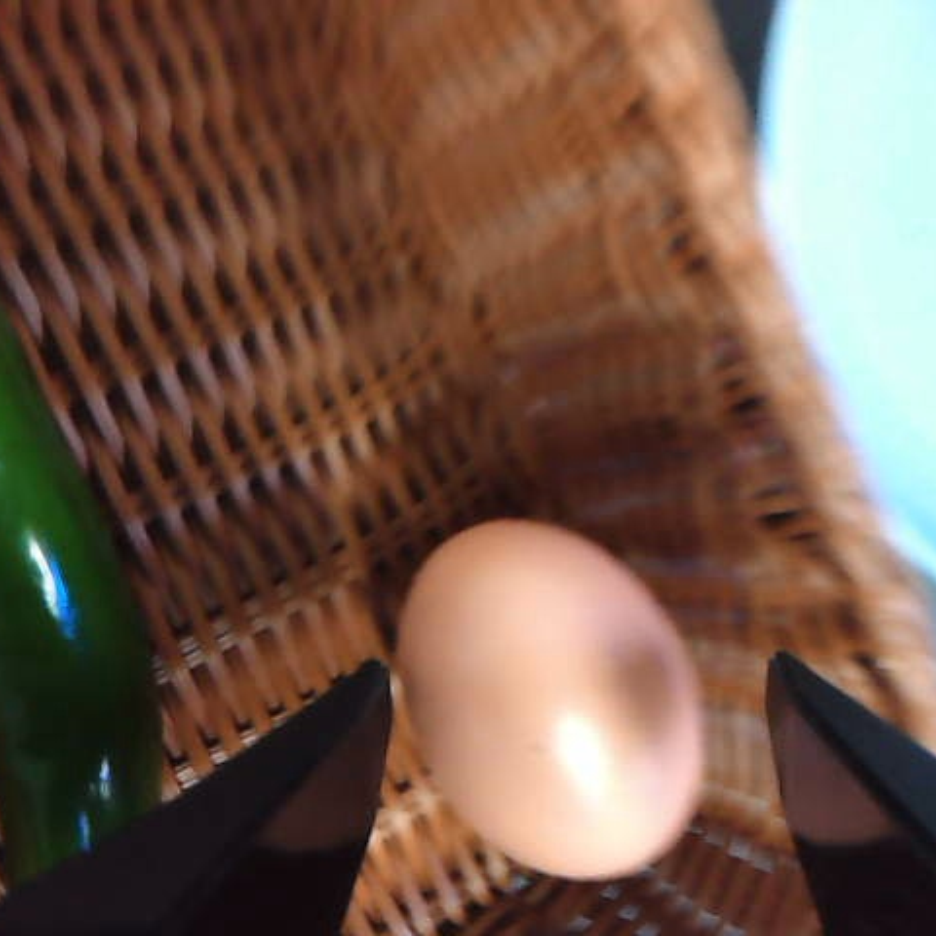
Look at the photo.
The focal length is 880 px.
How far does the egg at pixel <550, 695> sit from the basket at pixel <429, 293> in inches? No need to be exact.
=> 3 inches.
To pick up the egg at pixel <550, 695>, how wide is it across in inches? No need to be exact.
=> 2 inches.
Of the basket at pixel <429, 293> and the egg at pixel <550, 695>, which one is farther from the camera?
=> The basket.
